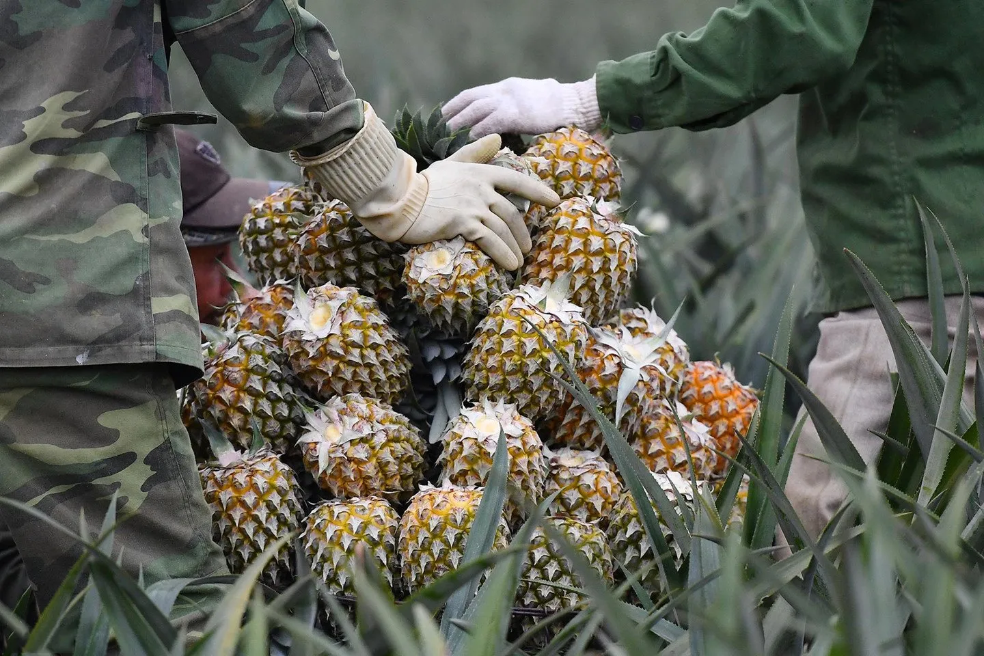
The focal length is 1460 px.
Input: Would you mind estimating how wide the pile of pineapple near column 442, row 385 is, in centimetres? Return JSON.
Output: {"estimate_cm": 48}
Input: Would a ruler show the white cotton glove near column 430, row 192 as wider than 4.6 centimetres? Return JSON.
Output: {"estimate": true}
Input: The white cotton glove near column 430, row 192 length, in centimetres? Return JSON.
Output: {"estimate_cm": 24}
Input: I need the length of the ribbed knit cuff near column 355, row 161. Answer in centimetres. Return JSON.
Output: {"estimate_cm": 7}
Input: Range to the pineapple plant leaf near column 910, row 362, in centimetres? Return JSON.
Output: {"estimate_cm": 114}
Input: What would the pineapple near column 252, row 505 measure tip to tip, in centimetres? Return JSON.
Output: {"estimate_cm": 14}
